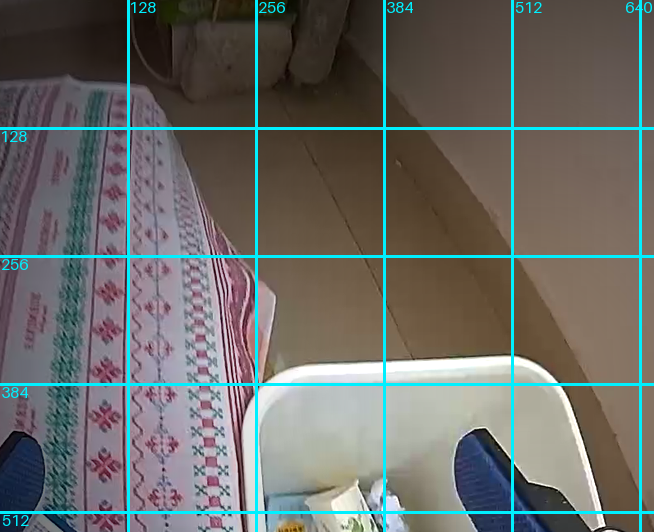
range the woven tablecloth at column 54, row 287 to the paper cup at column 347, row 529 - 30.0 cm
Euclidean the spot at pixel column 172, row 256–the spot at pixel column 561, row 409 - 29.0 cm
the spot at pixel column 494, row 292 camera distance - 72.0 cm
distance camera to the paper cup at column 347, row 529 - 38.3 cm
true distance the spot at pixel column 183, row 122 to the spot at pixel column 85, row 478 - 74.8 cm
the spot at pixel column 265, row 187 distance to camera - 78.9 cm
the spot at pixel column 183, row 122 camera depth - 86.1 cm
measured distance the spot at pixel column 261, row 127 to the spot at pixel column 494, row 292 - 49.3 cm
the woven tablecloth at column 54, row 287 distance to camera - 29.3 cm
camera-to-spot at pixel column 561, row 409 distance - 31.6 cm
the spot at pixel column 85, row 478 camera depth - 22.4 cm
